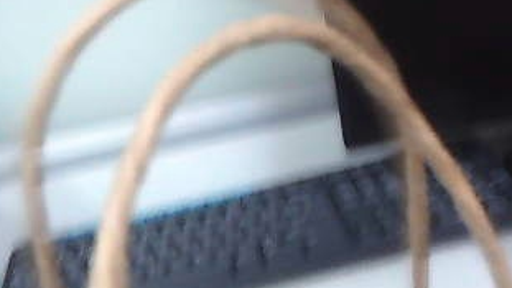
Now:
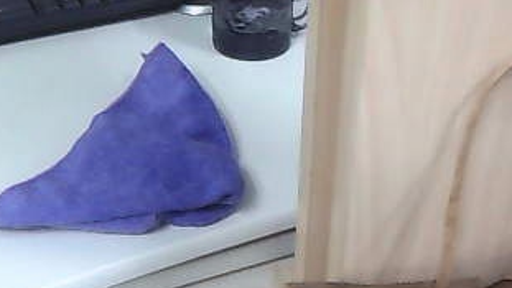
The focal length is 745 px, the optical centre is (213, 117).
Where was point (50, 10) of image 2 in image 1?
[369, 232]
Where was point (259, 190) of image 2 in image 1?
out of view
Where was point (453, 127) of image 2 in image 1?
out of view
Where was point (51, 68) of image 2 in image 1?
out of view
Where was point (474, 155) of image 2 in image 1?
out of view
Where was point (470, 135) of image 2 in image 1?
out of view
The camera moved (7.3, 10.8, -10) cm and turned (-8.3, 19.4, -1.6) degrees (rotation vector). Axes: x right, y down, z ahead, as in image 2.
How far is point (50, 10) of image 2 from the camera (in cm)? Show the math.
Match in image 1: (369, 232)
Lens distortion: small
Corrected for the turn = (369, 232) rotated by (8.3, -19.4, 1.6) degrees = (112, 122)
Disparity in y = 122 - 10 = 112 px
Pixels from centre = 122 - 117 = 5 px
Depth = (focal length · move down - pixels from centre · move ahead) / disparity = (745 · 10.8 - 5 · (-10)) / 112 = (8046 - (-50)) / 112 = 8096 / 112 = 72.3 cm
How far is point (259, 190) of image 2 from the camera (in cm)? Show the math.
Match in image 1: out of view, so can't triangulate
Depth by eye ≈ 51.9 cm
